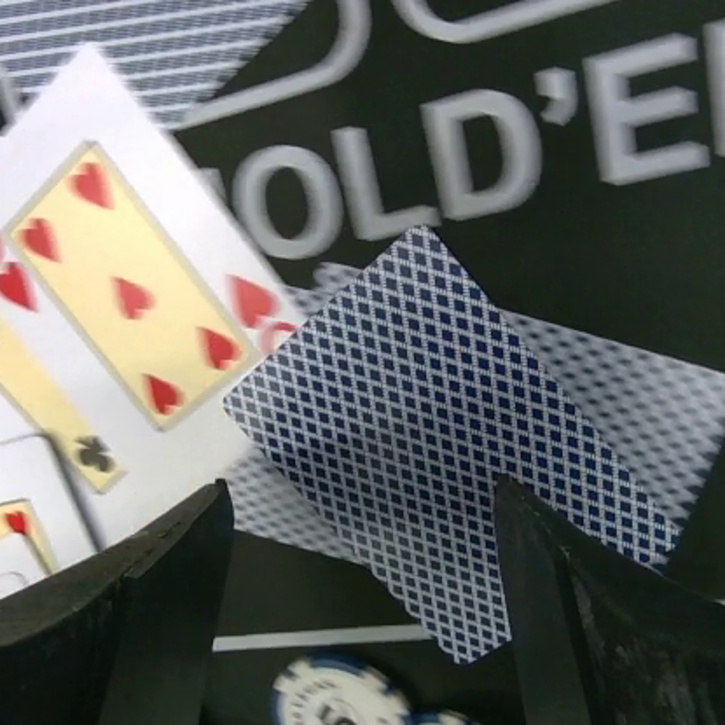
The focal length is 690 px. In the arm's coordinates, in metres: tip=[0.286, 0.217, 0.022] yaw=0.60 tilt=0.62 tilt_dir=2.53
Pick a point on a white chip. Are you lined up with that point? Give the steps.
White chip: pixel (341, 718)
Spot straight below the gripper: (372, 488)
Error right in the image ≈ -0.009 m
Error up in the image ≈ -0.064 m
Image right, in the arm's axes = (cos(yaw), sin(yaw)) = (cos(0.60), sin(0.60)) = (0.825, 0.565)
Image up, in the arm's axes = (-sin(yaw), cos(yaw)) = (-0.565, 0.825)
Move = error right × image right + error up × image up = -0.009 × (0.825, 0.565) + (-0.064) × (-0.565, 0.825) = (0.029, -0.058) m
Target = tip + move = (0.286, 0.217) + (0.029, -0.058) = (0.315, 0.159) m
Length of the move = √(0.029² + (-0.058)²) = 0.065 m
Lined up (within 0.02 m)? 0.065 ≥ 0.02, so no
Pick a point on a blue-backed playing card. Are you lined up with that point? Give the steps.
Blue-backed playing card: pixel (395, 407)
Spot straight below the gripper: (372, 488)
Error right in the image ≈ 0.006 m
Error up in the image ≈ 0.020 m
Image right, in the arm's axes = (cos(yaw), sin(yaw)) = (cos(0.60), sin(0.60)) = (0.825, 0.565)
Image up, in the arm's axes = (-sin(yaw), cos(yaw)) = (-0.565, 0.825)
Move = error right × image right + error up × image up = 0.006 × (0.825, 0.565) + 0.020 × (-0.565, 0.825) = (-0.006, 0.020) m
Target = tip + move = (0.286, 0.217) + (-0.006, 0.020) = (0.280, 0.237) m
Length of the move = √((-0.006)² + 0.020²) = 0.021 m
Lined up (within 0.02 m)? 0.021 ≥ 0.02, so no
